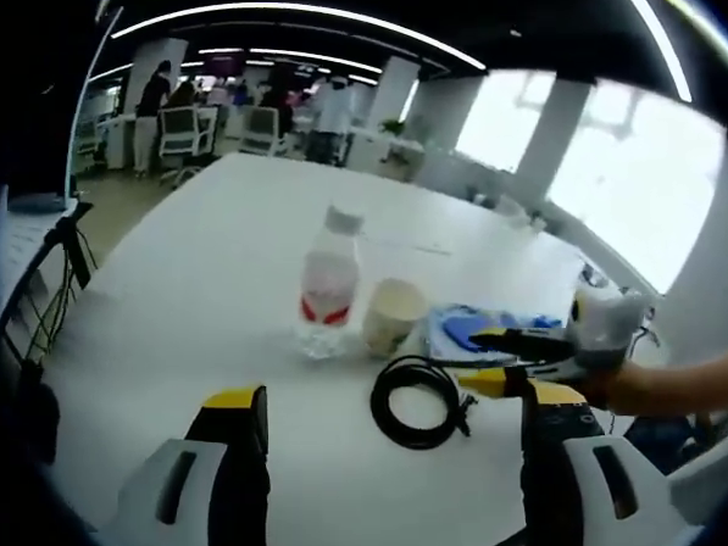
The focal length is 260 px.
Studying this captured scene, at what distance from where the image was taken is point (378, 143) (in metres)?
2.910

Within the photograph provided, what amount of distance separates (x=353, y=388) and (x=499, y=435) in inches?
7.59

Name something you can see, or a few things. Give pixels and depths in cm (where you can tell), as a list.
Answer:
- paper cup (393,317): 26.2 cm
- coiled black cable (418,399)
- desk (204,294): 31.1 cm
- water bottle (328,283)

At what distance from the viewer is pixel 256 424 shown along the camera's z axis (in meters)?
0.078

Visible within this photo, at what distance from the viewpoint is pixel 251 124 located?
213.2 cm

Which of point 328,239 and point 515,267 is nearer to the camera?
point 328,239

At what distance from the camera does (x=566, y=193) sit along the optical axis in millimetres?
2098

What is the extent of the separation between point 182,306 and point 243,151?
8.722ft

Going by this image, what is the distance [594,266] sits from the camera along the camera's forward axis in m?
1.211

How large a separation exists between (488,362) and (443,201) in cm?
82.9

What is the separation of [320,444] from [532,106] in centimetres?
406.5

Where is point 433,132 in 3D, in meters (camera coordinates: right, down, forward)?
(1.376, -2.920, 4.645)

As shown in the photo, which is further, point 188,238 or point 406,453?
point 188,238

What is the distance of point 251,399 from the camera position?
89 mm

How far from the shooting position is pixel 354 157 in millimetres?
2959

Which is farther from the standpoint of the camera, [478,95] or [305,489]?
[478,95]

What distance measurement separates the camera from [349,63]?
442.4cm

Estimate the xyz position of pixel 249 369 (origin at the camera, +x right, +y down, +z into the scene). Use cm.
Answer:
(-12.6, 10.4, 24.8)
